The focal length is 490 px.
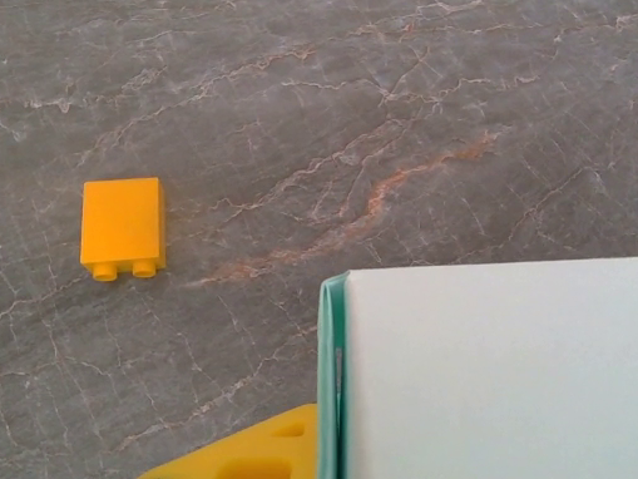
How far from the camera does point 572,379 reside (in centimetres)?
7.1

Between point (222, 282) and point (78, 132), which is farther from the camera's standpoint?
point (78, 132)

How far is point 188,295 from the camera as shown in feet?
0.724

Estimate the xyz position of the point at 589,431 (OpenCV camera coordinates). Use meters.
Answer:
(0.037, 0.026, 0.065)

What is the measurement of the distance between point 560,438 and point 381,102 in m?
0.229

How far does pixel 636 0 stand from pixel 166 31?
1.001 feet

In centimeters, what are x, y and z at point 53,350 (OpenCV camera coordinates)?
(-11.0, 4.6, 20.7)

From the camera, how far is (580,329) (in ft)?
0.249

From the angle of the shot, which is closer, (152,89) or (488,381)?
(488,381)

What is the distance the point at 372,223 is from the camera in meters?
0.242

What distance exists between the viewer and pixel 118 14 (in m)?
0.276

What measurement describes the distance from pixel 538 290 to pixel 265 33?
0.805ft

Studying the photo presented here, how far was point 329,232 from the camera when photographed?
0.238m

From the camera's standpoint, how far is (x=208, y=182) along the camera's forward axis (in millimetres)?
242

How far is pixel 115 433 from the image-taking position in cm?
19.7

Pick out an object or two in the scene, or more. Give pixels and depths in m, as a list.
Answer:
- small orange brick [123,228]: 0.213 m

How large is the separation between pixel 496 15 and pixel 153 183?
0.233 m

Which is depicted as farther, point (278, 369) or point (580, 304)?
point (278, 369)
